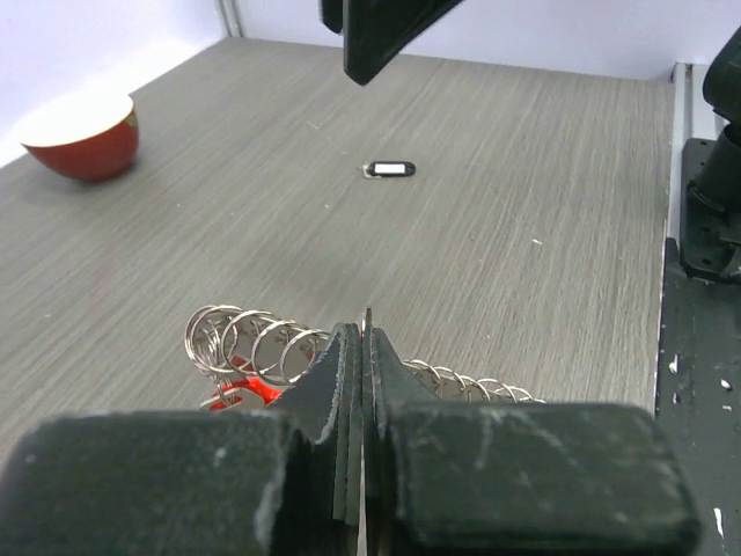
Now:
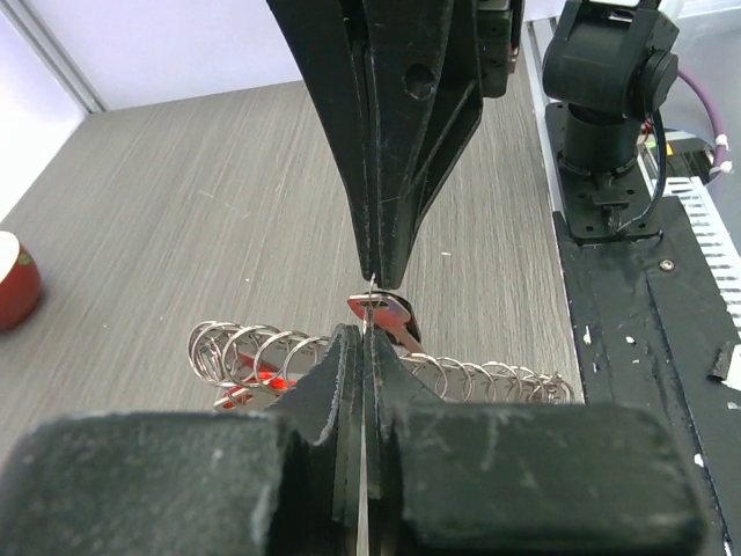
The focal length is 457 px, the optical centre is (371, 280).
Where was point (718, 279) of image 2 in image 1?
out of view
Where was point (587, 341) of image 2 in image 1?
[673, 369]
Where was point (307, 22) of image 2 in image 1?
moved
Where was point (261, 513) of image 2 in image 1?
on the gripper
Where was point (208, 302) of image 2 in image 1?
[282, 214]
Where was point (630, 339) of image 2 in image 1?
[725, 384]
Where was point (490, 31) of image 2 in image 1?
moved
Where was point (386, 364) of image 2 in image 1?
on the gripper
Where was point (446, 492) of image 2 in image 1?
on the gripper
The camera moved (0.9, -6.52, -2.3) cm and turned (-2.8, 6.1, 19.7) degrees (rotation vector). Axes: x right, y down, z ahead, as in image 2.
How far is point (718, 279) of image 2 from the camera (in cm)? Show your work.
Match in image 1: out of view, so can't triangulate
Estimated depth ≈ 33.7 cm
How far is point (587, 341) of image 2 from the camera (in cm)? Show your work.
Match in image 1: (673, 369)
Lens distortion: small
Without the rotation = (673, 369) rotated by (2.8, -6.1, -19.7) degrees = (615, 250)
Disparity in y = 250 - 341 = -91 px
Pixels from centre = 250 - 280 = -30 px
Depth = (focal length * move down - pixels from centre * move ahead) / disparity = (457 * (-6.52) - (-30) * (-2.3)) / (-91) = (-2979.64 - 69) / (-91) = -3048.64 / (-91) = 33.5 cm
